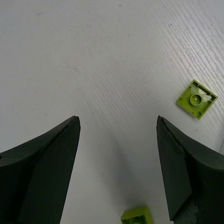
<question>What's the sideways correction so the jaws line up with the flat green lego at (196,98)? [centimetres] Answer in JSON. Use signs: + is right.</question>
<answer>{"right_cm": 8.3}</answer>
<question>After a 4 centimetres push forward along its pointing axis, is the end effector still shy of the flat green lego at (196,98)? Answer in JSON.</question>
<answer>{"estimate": true}</answer>
